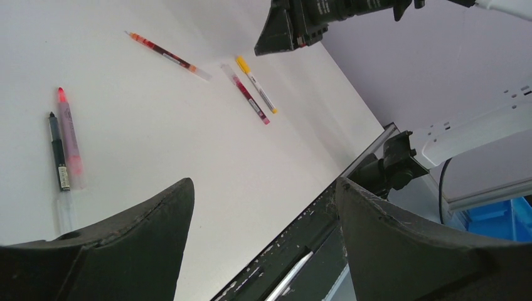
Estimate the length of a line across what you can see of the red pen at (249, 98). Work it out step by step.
True size ≈ 15.0 cm
Edges: (223, 64), (268, 123)
Size in the image = sqrt((268 - 223)^2 + (123 - 64)^2) = 74 px
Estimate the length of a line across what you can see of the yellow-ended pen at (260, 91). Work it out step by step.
True size ≈ 14.0 cm
Edges: (238, 57), (274, 113)
Size in the image = sqrt((274 - 238)^2 + (113 - 57)^2) = 67 px
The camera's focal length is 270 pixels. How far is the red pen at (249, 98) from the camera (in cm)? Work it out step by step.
Depth = focal length * true size / size in the image = 270 * 15.0 / 74 = 54.7 cm
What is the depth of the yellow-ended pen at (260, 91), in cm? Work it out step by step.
Depth = focal length * true size / size in the image = 270 * 14.0 / 67 = 56.4 cm
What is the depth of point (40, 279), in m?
0.05
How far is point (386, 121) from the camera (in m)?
0.83
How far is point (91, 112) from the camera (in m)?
0.36
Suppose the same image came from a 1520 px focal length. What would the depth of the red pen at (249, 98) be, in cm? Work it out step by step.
Depth = focal length * true size / size in the image = 1520 * 15.0 / 74 = 308.1 cm
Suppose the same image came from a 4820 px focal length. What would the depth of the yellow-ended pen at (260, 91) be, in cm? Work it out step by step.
Depth = focal length * true size / size in the image = 4820 * 14.0 / 67 = 1007.2 cm
